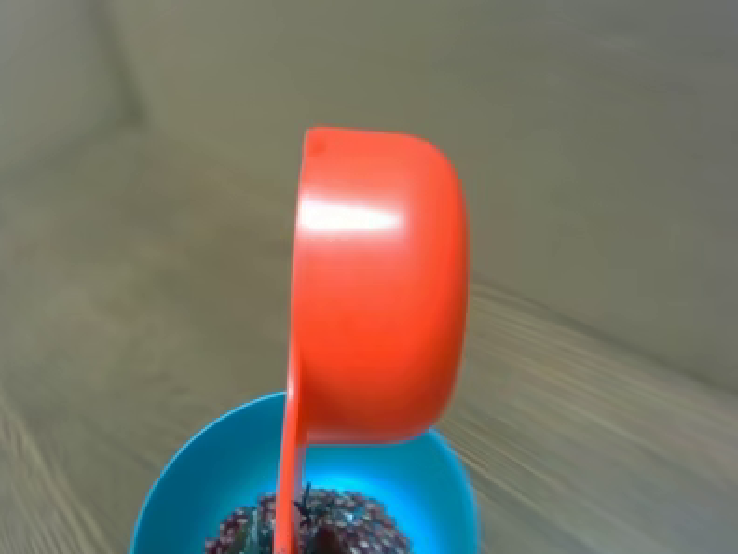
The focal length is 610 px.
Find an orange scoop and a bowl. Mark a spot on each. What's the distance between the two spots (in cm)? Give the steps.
Orange scoop: pixel (381, 213), depth ≈ 9.4 cm
Bowl: pixel (217, 476), depth ≈ 35.3 cm
Offset in the image plane ≈ 12.0 cm
Depth offset = 35.3 − 9.4 = 25.9 cm
Straight-line distance = √(offset in the image plane² + depth offset²) = √(12.0² + 25.9²) = 28.5 cm
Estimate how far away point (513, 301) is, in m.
0.52
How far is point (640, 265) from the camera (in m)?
0.41
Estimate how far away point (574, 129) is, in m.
0.39
